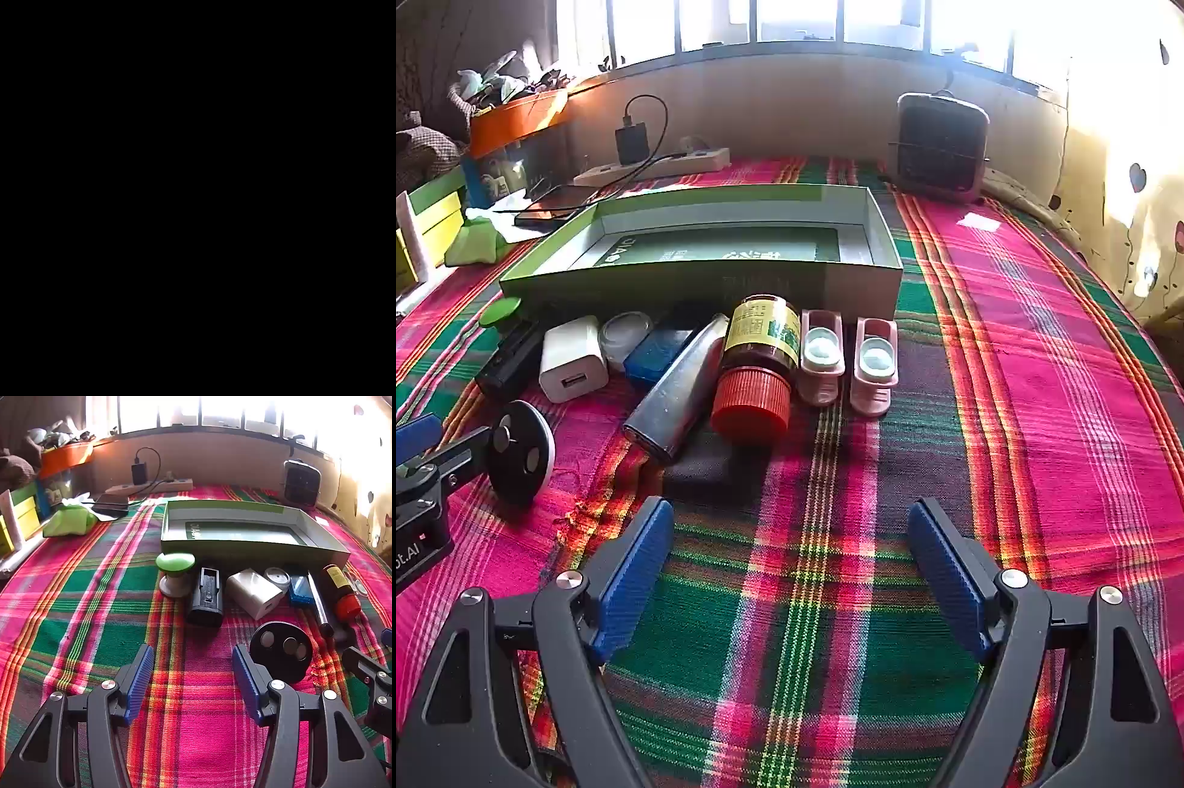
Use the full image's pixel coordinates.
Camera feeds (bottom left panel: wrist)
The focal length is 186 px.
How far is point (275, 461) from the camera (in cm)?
45.9
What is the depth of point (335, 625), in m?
0.137
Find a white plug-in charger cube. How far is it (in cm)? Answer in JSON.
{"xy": [254, 592], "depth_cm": 14.2}
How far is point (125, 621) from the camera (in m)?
0.145
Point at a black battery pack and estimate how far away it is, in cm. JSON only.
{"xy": [206, 598], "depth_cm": 13.7}
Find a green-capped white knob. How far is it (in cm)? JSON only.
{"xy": [175, 574], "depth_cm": 15.3}
